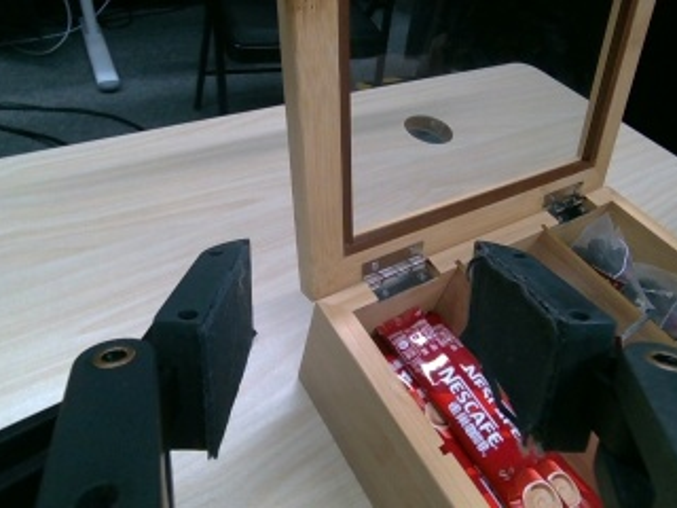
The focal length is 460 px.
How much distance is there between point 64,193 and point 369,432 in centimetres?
27.2

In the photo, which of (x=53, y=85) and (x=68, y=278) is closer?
(x=68, y=278)

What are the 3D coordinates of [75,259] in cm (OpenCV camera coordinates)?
(-16.9, 0.3, 28.7)

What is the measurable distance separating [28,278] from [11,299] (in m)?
0.016

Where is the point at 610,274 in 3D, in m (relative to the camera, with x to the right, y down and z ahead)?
(0.153, 0.011, 0.263)

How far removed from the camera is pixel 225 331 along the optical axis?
0.266 feet

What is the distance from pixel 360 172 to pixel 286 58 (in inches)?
2.37

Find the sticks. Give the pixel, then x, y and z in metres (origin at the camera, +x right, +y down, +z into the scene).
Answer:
(462, 409), at (0.054, 0.069, 0.204)

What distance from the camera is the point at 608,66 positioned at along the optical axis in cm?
27.0

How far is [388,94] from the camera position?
19.7 cm

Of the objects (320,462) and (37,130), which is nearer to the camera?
(320,462)

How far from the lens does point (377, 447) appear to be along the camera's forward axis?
0.650 feet

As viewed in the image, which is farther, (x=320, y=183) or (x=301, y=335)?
(x=301, y=335)

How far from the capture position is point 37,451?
0.062 meters

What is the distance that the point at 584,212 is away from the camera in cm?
29.2

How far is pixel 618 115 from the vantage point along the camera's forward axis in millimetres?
289

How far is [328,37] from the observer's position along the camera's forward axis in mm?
160

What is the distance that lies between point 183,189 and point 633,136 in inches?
19.41
